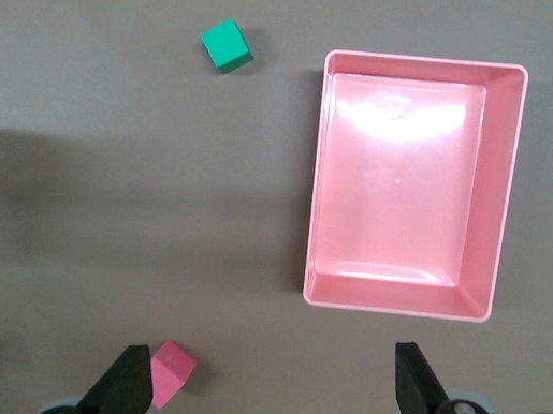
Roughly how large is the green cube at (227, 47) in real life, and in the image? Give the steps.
True size ≈ 5.8 cm
Opposite edges: (217, 26), (237, 66)
Size in pixels = √((237 − 217)² + (66 − 26)²) = 45 px
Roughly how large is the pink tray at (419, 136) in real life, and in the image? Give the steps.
True size ≈ 33.5 cm
Opposite edges: (403, 313), (427, 58)
Size in pixels = √((427 − 403)² + (313 − 58)²) = 256 px
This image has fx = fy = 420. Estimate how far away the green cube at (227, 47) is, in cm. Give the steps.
Depth = focal length × true size ÷ size in pixels = 420 × 5.8 ÷ 45 = 54.1 cm
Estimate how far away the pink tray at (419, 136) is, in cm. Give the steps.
Depth = focal length × true size ÷ size in pixels = 420 × 33.5 ÷ 256 = 55.0 cm
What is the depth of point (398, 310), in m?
0.562
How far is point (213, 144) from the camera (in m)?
0.622
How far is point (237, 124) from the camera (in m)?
0.615
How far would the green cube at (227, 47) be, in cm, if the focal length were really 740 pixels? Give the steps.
Depth = focal length × true size ÷ size in pixels = 740 × 5.8 ÷ 45 = 95.4 cm
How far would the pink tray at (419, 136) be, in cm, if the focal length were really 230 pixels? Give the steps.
Depth = focal length × true size ÷ size in pixels = 230 × 33.5 ÷ 256 = 30.1 cm
